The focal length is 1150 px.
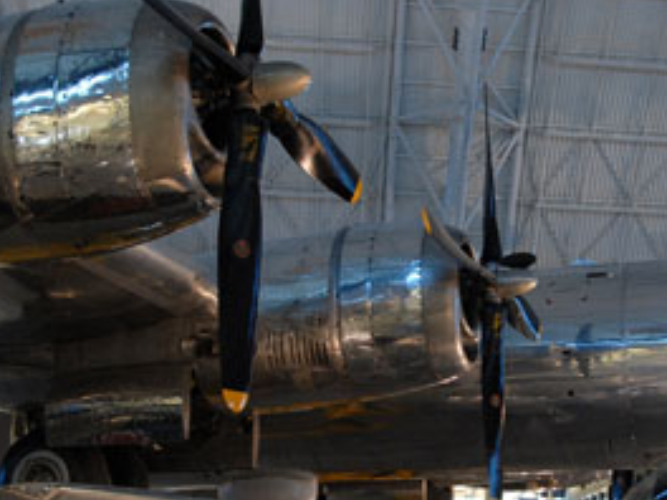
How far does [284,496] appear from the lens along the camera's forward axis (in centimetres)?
935

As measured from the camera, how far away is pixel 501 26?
2373cm

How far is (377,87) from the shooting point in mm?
24675

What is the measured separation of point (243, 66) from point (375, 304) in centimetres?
235

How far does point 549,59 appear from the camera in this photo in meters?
24.2

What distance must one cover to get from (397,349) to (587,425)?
3.54 m

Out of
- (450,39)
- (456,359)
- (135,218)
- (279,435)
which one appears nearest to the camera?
(135,218)

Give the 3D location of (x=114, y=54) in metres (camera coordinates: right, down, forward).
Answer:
(-1.13, -1.02, 6.29)

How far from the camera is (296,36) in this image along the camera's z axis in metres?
24.2

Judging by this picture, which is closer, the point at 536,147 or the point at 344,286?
the point at 344,286

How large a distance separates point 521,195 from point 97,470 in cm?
1899

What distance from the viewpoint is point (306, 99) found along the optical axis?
82.9 ft

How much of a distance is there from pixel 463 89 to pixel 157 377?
14.3 meters

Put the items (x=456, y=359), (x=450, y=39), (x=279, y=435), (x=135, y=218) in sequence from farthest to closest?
1. (x=450, y=39)
2. (x=279, y=435)
3. (x=456, y=359)
4. (x=135, y=218)

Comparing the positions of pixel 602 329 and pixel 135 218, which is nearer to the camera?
pixel 135 218

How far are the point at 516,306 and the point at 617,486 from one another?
4.25 m

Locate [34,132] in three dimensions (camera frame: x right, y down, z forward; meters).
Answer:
(-1.52, -0.60, 6.21)

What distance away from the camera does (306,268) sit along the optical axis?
8.76 meters

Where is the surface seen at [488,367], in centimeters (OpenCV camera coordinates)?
(129, 98, 946)

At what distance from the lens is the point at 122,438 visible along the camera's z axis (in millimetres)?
8350

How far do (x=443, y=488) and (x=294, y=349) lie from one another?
4.78 m

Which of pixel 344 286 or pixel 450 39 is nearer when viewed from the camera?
pixel 344 286

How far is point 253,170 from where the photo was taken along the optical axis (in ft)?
21.8
